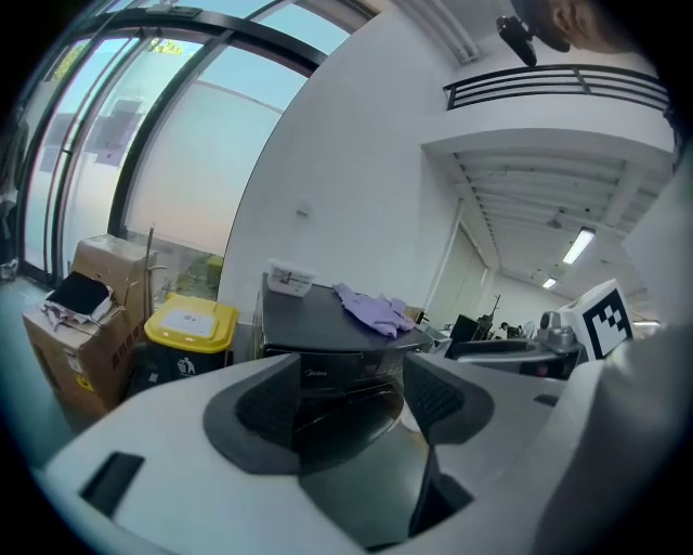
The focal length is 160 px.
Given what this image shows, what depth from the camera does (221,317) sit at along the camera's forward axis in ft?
2.17

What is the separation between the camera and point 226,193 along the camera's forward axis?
0.89m

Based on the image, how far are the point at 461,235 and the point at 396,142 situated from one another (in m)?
2.20

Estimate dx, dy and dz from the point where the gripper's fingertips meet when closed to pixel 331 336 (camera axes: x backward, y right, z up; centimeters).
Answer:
(-25.4, -4.8, -8.9)

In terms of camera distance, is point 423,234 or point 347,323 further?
point 423,234

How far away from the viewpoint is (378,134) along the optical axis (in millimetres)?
1054

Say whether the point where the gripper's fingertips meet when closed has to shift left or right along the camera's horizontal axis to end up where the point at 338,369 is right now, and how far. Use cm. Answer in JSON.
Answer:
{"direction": "left", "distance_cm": 3.1}

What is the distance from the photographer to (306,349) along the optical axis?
288 mm

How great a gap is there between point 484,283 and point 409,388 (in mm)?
5831

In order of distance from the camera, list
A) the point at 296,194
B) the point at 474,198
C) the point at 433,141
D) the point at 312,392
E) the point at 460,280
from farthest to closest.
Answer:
the point at 460,280, the point at 474,198, the point at 433,141, the point at 296,194, the point at 312,392

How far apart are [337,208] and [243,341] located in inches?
41.21

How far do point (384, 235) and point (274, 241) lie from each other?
899 millimetres

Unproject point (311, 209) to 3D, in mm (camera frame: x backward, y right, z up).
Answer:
(-993, -242, 423)

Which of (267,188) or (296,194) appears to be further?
(296,194)

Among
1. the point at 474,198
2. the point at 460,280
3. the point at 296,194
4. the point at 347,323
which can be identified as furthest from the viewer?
the point at 460,280

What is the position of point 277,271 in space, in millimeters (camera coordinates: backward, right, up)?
(-478, -219, 12)

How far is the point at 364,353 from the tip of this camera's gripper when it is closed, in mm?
277

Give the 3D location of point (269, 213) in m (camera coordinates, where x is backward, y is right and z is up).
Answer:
(-0.861, -0.465, 0.364)

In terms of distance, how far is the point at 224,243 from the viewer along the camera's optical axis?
97.6 centimetres

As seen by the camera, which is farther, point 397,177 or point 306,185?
point 397,177

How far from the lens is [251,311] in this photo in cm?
93.8

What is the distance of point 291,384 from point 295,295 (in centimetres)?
46.4

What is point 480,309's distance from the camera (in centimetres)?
414.6

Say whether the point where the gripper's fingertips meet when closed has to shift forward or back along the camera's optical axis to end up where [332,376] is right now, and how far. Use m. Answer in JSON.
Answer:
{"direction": "forward", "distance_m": 0.209}

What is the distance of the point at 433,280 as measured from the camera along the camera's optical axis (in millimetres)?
2086

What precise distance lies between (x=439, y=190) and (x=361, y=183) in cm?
115.2

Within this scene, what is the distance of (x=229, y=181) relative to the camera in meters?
0.87
